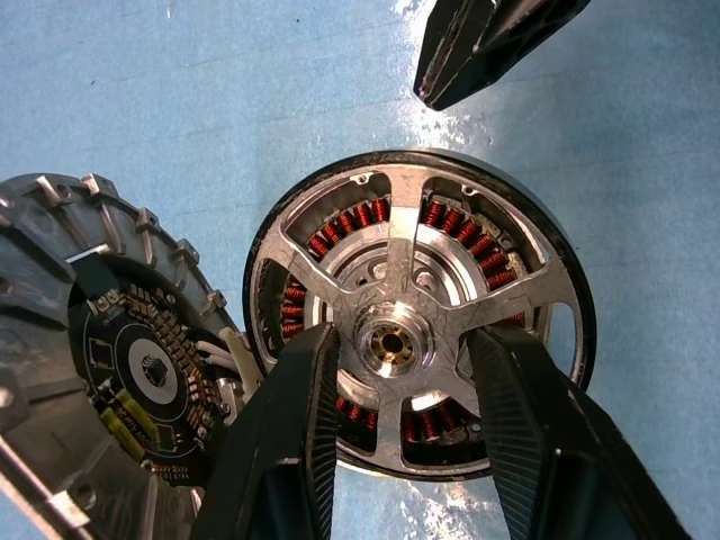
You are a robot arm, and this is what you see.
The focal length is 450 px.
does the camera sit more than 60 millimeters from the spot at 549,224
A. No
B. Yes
B
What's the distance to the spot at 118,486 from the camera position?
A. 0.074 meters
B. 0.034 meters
A
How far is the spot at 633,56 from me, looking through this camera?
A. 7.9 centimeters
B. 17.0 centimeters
B
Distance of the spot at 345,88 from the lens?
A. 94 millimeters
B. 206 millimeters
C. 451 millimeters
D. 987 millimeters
B
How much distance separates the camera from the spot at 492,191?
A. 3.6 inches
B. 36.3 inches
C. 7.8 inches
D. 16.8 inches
A
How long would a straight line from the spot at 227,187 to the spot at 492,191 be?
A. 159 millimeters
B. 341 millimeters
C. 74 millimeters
A
